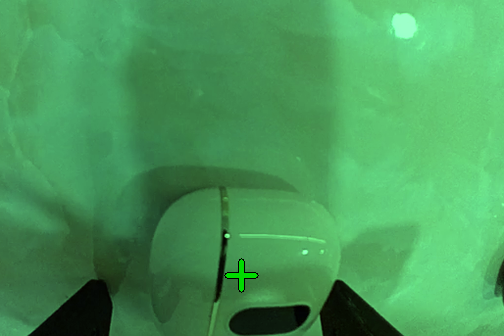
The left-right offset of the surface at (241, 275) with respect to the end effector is 0.5 centimeters to the right.
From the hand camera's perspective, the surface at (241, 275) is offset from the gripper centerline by 3.3 centimeters up.
